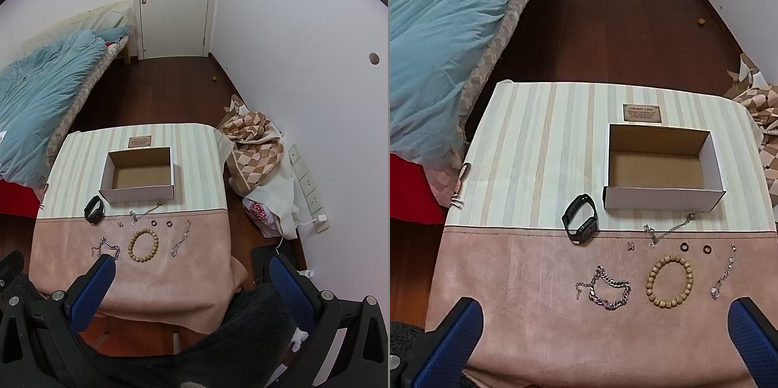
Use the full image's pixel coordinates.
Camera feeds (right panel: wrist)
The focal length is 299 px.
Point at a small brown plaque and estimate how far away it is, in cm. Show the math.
Location: (641, 112)
Opposite edges: (623, 112), (660, 115)
Size in the image = √((660 - 623)² + (115 - 112)²) = 37 px
True size ≈ 7.6 cm
Depth = focal length · true size / size in the image = 299 · 7.6 / 37 = 61.4 cm
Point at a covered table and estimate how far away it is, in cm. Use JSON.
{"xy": [524, 286], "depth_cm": 42.1}
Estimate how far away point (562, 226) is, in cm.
46.6
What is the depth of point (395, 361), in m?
0.064
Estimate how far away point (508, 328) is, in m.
0.391
